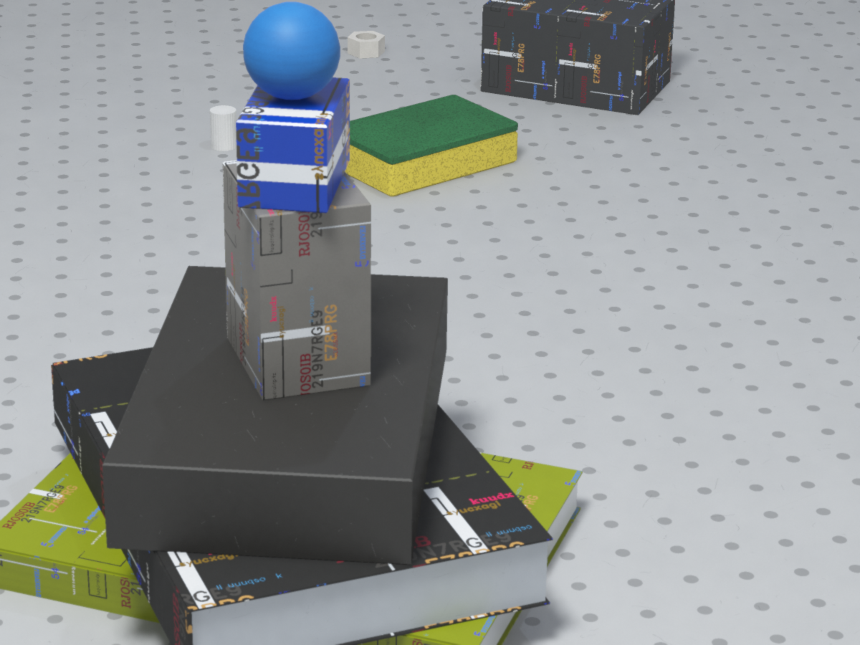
How wide should I open the fingers to get around the ball?
A. 0.02 m
B. 0.01 m
C. 0.04 m
C

What's the distance from my viewpoint to the box at (280, 452)?
A. 2.15 m
B. 4.67 m
C. 0.99 m
D. 10.17 m
C

How much distance separates the camera from the nut?
A. 1.76 m
B. 1.00 m
C. 3.09 m
D. 0.57 m
A

